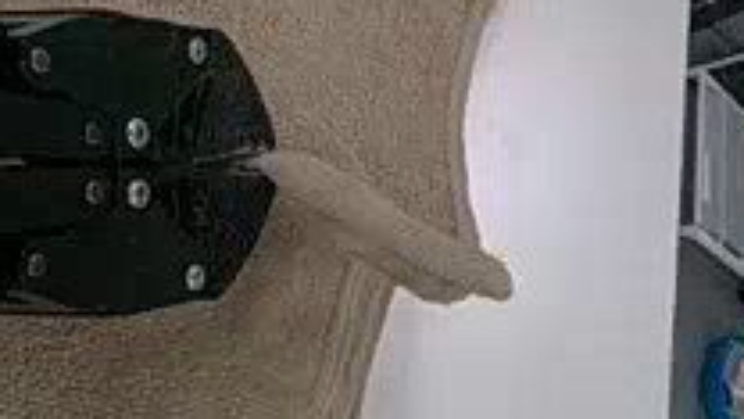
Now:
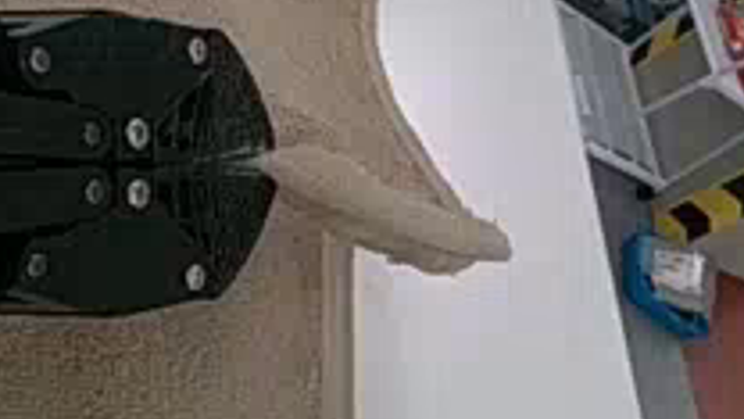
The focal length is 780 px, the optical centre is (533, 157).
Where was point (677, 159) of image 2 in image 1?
out of view
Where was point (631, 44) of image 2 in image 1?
out of view
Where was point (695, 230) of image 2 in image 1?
out of view
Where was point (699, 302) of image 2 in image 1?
out of view
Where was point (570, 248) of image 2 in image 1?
out of view
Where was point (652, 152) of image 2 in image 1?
out of view
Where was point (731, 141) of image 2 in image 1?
out of view
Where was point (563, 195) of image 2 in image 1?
out of view
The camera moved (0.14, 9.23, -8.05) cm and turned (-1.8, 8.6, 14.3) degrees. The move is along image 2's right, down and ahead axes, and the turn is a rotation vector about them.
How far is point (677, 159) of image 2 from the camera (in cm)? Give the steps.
Match in image 1: out of view, so can't triangulate
Depth by eye ≈ 238.5 cm
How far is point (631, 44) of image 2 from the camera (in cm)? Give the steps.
Match in image 1: out of view, so can't triangulate
Depth by eye ≈ 267.7 cm
